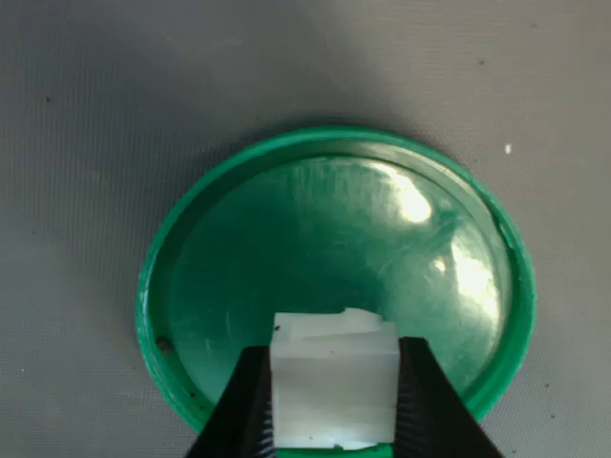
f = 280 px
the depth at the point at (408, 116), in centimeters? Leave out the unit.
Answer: 11.8
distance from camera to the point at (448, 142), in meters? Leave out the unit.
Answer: 0.118
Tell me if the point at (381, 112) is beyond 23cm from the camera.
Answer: No
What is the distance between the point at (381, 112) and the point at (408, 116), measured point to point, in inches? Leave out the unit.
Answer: 0.6
